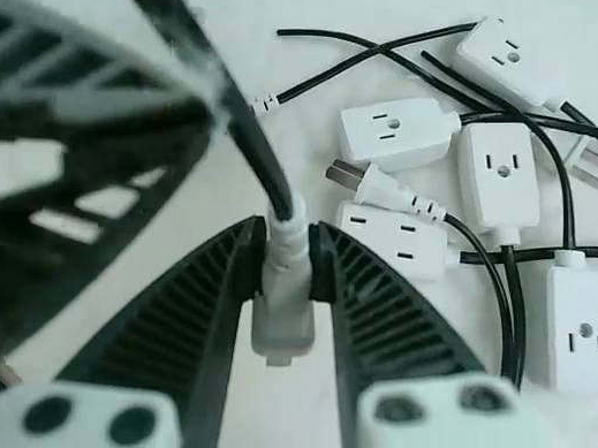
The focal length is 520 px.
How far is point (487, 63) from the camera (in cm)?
25.5
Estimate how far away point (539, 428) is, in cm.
6.9
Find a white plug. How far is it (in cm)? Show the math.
Location: (405, 134)
Endpoints: (341, 145), (460, 124)
Span in pixels = √((460 − 341)² + (145 − 124)²) = 121 px
Real span ≈ 5.9 cm
Distance from the camera = focal length × real span ÷ span in pixels = 520 × 5.9 ÷ 121 = 25.4 cm
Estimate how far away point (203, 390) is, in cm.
8.2
